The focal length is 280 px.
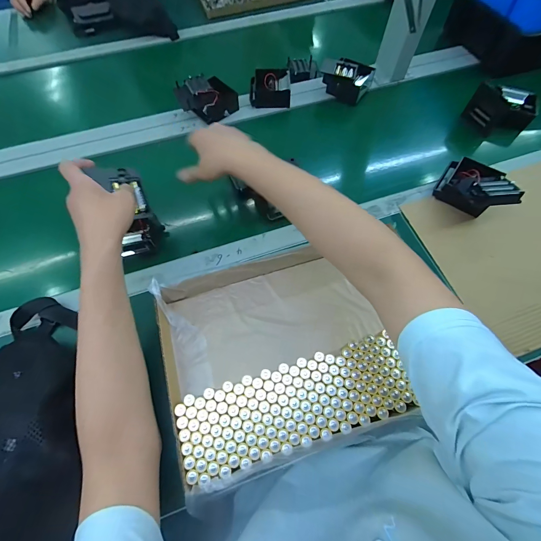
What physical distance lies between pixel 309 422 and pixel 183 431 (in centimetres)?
15.1

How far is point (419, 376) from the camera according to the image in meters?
0.227

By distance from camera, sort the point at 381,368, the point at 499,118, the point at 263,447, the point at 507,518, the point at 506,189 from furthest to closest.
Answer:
the point at 499,118 → the point at 506,189 → the point at 381,368 → the point at 263,447 → the point at 507,518

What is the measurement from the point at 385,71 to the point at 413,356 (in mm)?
745

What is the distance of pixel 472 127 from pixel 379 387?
0.649 metres

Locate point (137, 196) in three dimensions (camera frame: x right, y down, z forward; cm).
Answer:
(-21.2, -11.8, 44.9)

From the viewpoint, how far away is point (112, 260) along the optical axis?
34.8cm

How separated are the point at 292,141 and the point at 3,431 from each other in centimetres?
83.9

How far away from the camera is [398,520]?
0.236 metres

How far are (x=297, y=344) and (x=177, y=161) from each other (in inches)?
17.61

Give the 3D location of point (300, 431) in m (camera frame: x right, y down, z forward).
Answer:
(0.035, 0.191, 0.333)

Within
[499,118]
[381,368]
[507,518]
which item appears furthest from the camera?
[499,118]

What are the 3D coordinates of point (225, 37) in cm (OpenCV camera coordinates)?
(-15.1, -78.5, 94.8)

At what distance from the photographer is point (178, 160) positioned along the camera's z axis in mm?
586

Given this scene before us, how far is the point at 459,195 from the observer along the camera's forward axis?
487 millimetres

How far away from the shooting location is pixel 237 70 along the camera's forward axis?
1.061 meters

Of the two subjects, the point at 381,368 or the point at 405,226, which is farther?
the point at 405,226

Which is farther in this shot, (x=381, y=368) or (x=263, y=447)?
(x=381, y=368)

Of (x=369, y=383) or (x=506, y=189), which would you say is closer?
(x=369, y=383)

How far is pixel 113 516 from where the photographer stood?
0.813 ft

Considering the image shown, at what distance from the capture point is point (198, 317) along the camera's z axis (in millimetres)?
439

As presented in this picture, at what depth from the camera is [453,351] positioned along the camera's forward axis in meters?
0.211

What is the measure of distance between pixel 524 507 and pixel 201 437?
0.291m
